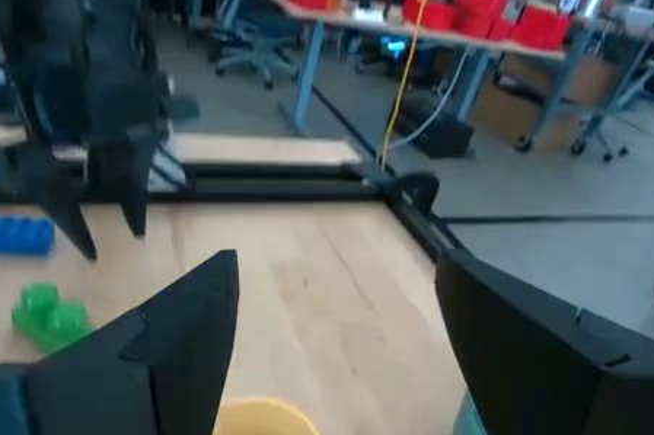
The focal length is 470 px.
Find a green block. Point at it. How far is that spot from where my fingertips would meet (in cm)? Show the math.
Where the fingertips would meet: at (337, 266), depth ≈ 10.9 cm
Green block: at (48, 320), depth ≈ 35.2 cm
Ahead = object depth - fingertip depth = 35.2 - 10.9 = 24.3 cm
Right of the fingertips ≈ -19.4 cm
Down from the fingertips ≈ 8.3 cm
Distance = sqrt(ahead^2 + right^2 + down^2) = sqrt(24.3^2 + (-19.4)^2 + 8.3^2) = 32.2 cm
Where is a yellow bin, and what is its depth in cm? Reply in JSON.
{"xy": [258, 422], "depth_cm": 27.5}
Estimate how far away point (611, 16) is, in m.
3.062
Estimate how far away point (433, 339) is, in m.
0.453
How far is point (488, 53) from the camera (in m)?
3.015
